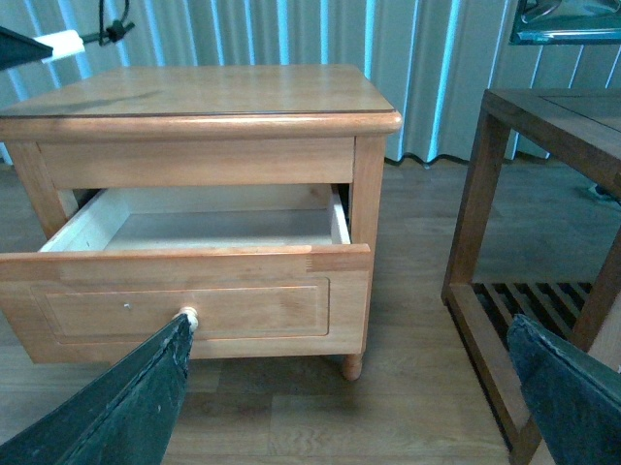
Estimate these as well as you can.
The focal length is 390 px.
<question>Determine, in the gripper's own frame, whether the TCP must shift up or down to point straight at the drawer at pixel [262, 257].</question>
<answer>down</answer>
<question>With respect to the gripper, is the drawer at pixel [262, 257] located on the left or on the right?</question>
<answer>left</answer>
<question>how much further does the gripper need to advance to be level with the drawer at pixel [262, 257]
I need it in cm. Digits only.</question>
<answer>23.1</answer>
